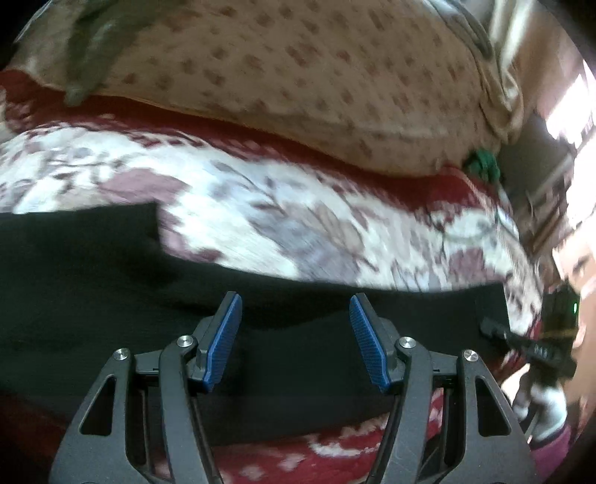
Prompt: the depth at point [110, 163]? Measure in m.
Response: 0.182 m

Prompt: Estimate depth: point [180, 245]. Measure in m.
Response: 0.168 m

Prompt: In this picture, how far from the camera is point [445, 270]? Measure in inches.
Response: 13.8 in

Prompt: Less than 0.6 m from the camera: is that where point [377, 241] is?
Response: Yes

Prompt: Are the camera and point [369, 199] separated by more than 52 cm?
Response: No

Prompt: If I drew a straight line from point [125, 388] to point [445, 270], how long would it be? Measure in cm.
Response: 44.5 cm

